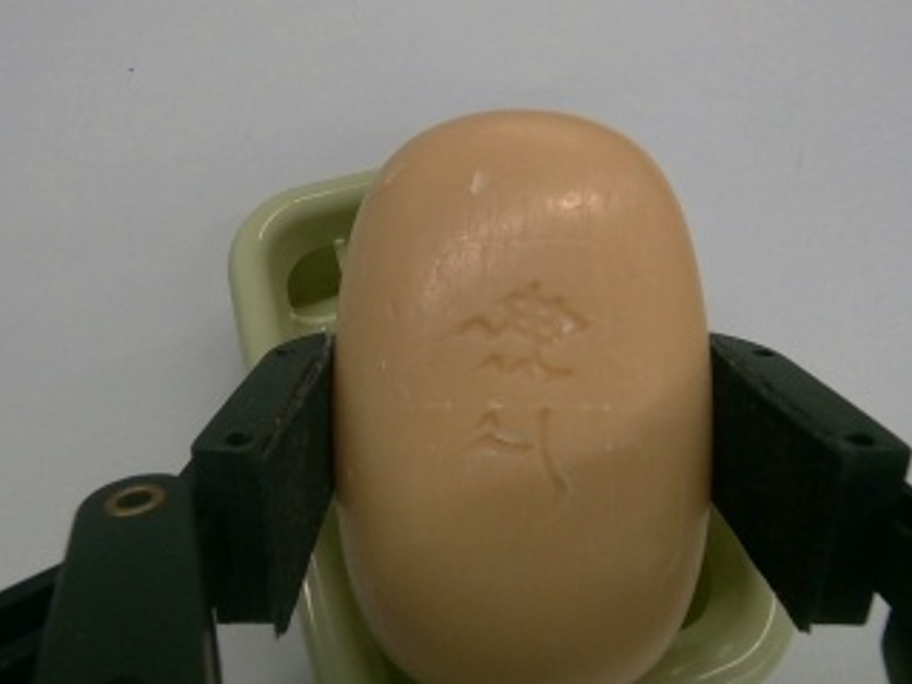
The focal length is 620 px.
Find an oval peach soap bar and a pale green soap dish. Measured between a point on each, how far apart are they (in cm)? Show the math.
Oval peach soap bar: pixel (522, 380), depth ≈ 7.8 cm
Pale green soap dish: pixel (733, 636), depth ≈ 10.4 cm
Difference across the image ≈ 5.9 cm
Depth difference = 10.4 - 7.8 = 2.6 cm
Total distance = sqrt(difference across the image^2 + depth difference^2) = sqrt(5.9^2 + 2.6^2) = 6.4 cm
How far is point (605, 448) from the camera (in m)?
0.077
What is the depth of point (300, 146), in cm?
18.5
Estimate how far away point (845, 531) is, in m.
0.067
